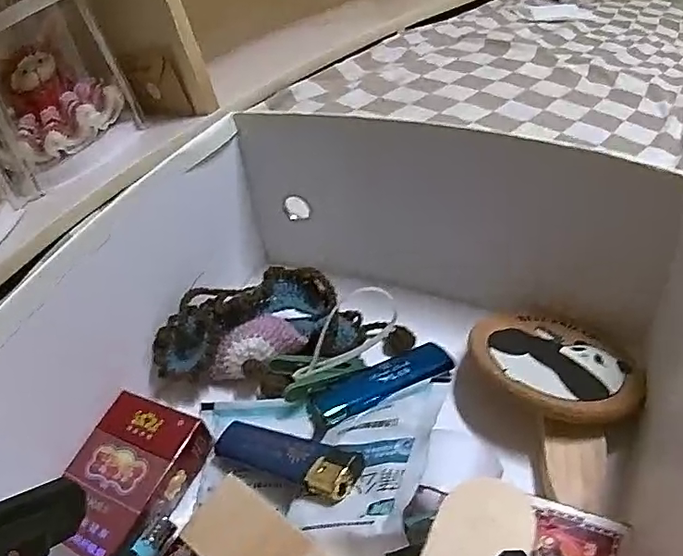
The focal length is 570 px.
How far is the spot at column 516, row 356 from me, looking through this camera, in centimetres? approximately 27.4 cm
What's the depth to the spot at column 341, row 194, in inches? approximately 13.5 in
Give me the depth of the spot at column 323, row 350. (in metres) approximately 0.301 m
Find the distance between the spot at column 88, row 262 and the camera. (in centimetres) approximately 25.2 cm
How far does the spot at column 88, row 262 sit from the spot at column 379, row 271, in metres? approximately 0.179 m
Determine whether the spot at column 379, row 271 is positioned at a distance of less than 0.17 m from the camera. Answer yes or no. no
